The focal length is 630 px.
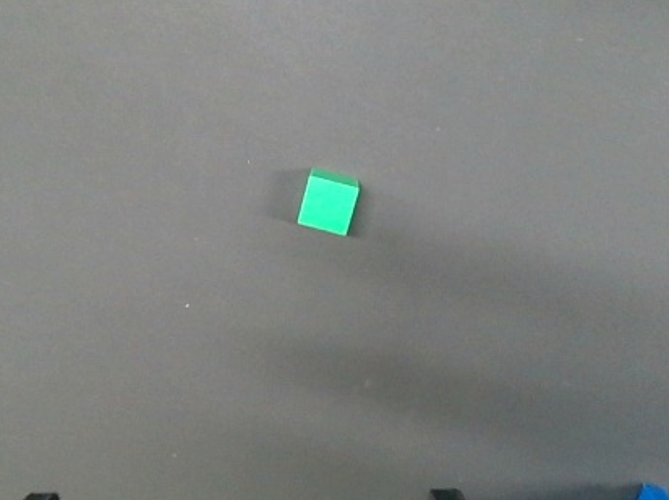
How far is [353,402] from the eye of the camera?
19.98 inches

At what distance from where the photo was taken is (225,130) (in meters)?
0.46

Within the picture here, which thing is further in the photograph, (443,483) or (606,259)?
(443,483)

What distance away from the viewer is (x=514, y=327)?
49.0 centimetres

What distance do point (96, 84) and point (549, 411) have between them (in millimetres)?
428

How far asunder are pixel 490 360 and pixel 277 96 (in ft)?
0.84

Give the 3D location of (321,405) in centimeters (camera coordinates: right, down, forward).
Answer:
(-1.1, 12.8, 50.9)

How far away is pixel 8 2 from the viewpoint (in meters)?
0.43

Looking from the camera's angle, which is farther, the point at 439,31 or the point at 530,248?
the point at 530,248

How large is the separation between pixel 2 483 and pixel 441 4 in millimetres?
535

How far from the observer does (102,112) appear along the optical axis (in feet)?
1.48

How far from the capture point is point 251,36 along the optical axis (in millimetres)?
439

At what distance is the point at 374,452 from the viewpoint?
51.9 cm

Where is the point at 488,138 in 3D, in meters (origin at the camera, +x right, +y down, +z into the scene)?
(0.106, -0.077, 0.453)

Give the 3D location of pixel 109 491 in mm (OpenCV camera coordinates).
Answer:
(-201, 216, 533)

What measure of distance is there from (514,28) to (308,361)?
281 millimetres

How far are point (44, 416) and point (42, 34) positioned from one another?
12.13 inches

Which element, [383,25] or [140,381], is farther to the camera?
[140,381]

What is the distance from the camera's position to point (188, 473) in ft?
1.73

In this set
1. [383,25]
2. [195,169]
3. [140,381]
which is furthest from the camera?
[140,381]

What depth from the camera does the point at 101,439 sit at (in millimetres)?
519

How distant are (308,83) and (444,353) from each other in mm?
229

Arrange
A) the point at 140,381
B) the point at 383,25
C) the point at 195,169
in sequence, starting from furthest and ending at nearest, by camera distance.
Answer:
1. the point at 140,381
2. the point at 195,169
3. the point at 383,25
